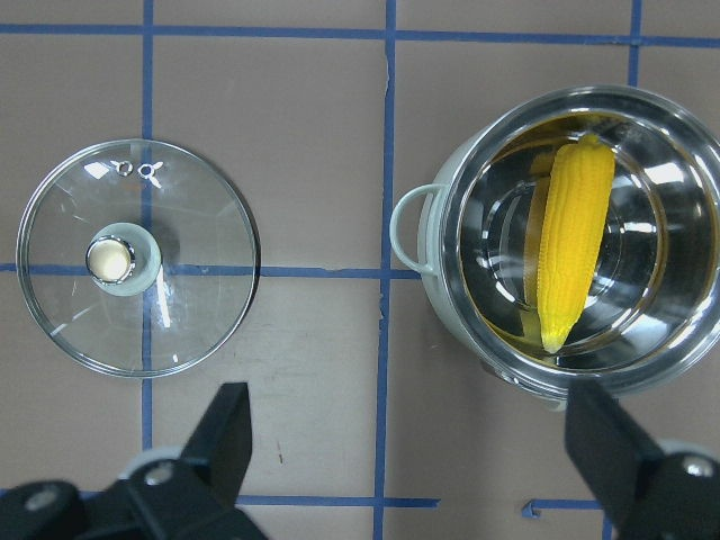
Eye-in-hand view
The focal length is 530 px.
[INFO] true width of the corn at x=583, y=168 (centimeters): 5
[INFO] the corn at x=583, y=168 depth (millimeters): 435
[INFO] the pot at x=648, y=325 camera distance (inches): 17
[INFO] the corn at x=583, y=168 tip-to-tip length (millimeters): 186
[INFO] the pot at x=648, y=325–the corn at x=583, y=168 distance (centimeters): 14
